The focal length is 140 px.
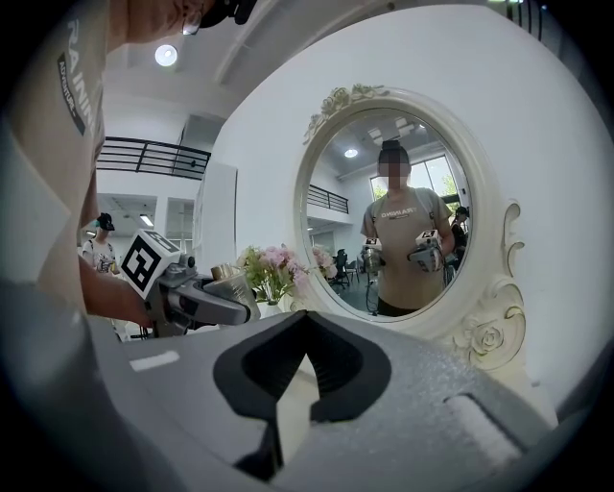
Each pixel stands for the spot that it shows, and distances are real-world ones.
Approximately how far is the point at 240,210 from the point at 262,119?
650mm

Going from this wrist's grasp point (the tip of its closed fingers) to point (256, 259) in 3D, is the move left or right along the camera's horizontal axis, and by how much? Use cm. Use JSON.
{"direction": "left", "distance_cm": 14.0}

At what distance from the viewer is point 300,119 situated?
0.491 metres

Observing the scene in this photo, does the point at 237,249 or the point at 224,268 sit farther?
the point at 237,249

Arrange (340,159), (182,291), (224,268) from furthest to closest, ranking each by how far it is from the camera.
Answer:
1. (340,159)
2. (224,268)
3. (182,291)

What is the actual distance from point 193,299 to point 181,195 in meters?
3.141

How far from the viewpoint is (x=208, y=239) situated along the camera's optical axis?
0.894 meters

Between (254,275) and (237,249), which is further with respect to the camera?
(237,249)

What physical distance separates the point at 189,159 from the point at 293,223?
346.0cm

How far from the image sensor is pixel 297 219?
475 millimetres

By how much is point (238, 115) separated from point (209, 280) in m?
2.085

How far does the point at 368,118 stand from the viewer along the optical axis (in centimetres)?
32.2

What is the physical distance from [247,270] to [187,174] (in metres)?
3.252

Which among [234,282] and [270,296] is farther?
[270,296]

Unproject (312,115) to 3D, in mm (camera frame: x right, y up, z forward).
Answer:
(14, 405, 378)

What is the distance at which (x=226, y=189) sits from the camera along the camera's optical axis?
1.008 metres

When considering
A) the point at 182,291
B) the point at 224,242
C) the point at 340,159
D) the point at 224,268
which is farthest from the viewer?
the point at 224,242

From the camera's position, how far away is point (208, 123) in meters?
2.653

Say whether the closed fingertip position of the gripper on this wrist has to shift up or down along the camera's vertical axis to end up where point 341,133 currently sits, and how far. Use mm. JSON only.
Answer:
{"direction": "up", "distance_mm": 400}

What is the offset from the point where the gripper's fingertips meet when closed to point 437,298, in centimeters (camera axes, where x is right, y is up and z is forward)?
(26.2, -5.6, 11.2)

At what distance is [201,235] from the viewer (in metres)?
0.865

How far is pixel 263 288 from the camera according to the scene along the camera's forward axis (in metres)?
0.431

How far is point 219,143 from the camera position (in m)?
1.923

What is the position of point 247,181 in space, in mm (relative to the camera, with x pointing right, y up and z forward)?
(-392, 404, 874)

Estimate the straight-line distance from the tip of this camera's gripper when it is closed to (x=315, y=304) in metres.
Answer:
0.325

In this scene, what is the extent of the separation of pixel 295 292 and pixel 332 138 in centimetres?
52.4

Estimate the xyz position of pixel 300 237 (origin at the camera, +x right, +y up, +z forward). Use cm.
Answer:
(-2.3, 1.6, 47.1)
